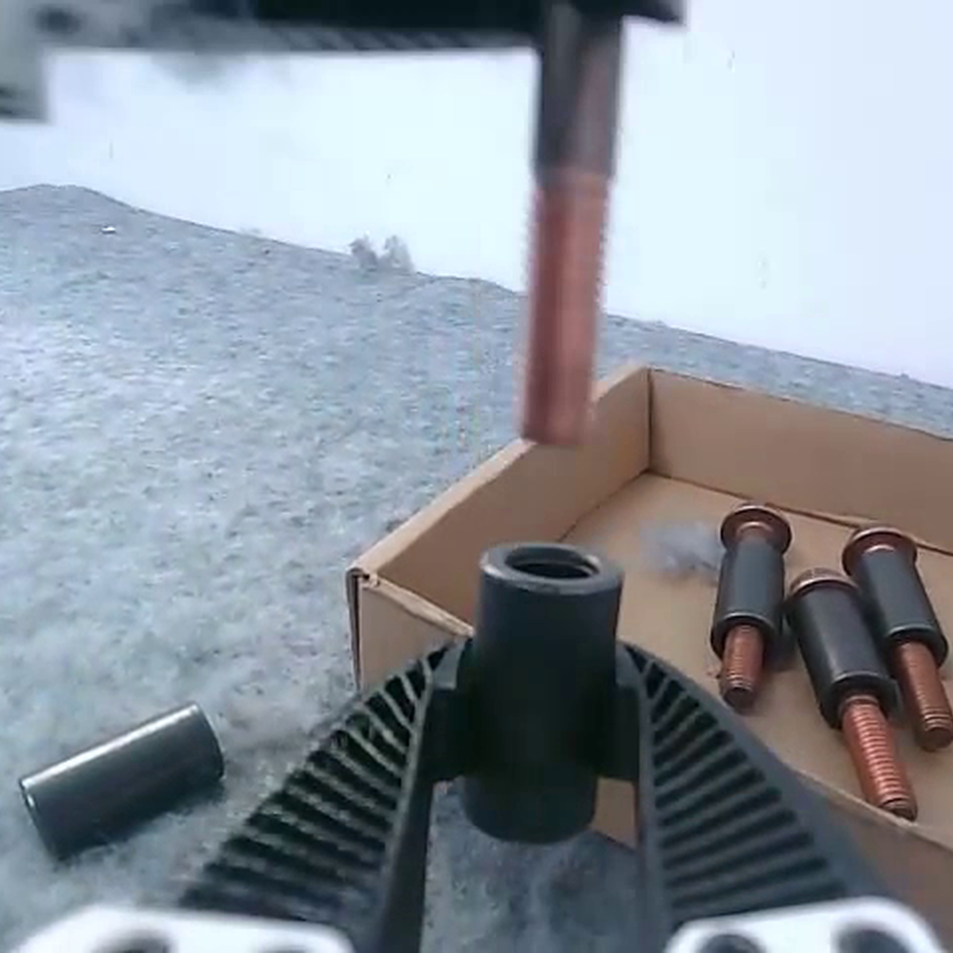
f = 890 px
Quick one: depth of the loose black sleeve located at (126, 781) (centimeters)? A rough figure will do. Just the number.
19

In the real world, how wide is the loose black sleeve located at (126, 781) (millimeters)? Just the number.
19

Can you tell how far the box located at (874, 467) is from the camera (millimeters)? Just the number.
284

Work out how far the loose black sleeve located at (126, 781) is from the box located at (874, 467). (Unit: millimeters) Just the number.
222

